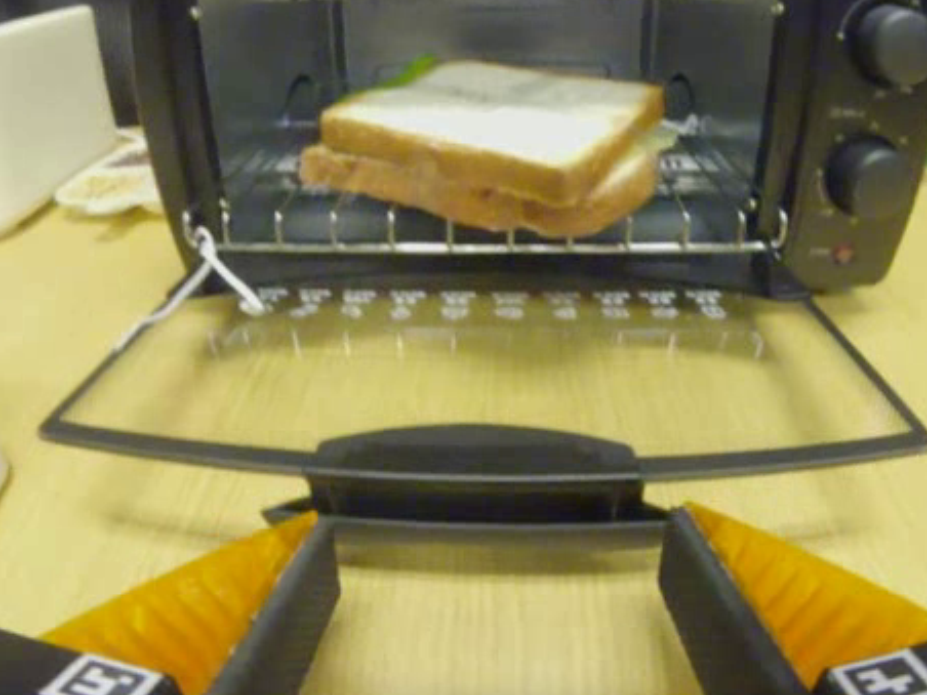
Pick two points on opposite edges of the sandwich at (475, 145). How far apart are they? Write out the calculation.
Physical span ~ 14.6 cm
Edge pixels: (321, 125), (657, 169)
Span in pixels = sqrt((657 - 321)**2 + (169 - 125)**2) = 339 px
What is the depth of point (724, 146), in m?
0.318
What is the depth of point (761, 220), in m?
0.272
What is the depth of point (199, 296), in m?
0.287
